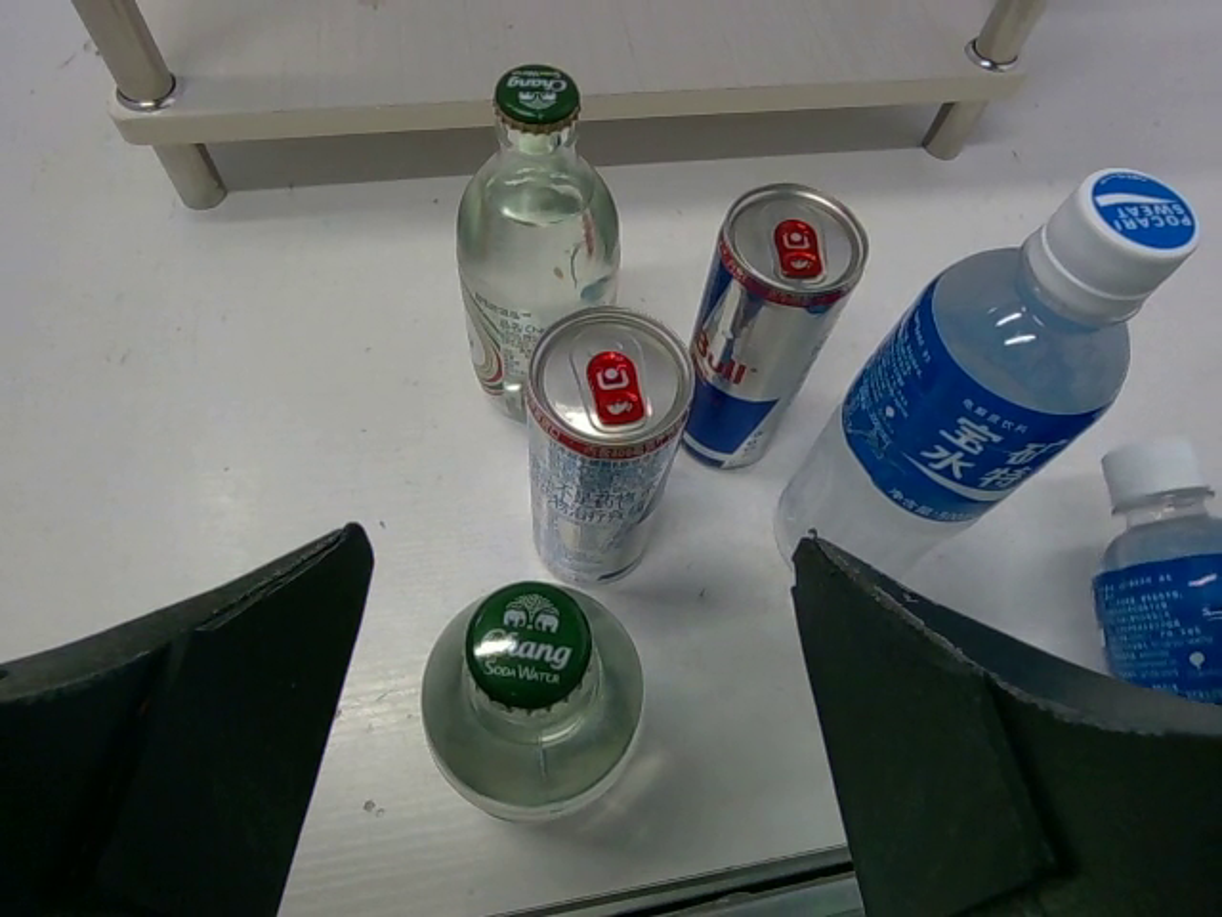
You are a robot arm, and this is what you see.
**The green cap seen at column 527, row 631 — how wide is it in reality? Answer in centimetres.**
2.6 centimetres.

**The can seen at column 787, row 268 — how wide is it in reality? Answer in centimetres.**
4.8 centimetres.

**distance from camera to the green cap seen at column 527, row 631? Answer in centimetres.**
15.6 centimetres.

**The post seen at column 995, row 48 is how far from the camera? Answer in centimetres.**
41.7 centimetres.

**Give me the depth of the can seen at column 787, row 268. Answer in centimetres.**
25.6 centimetres.

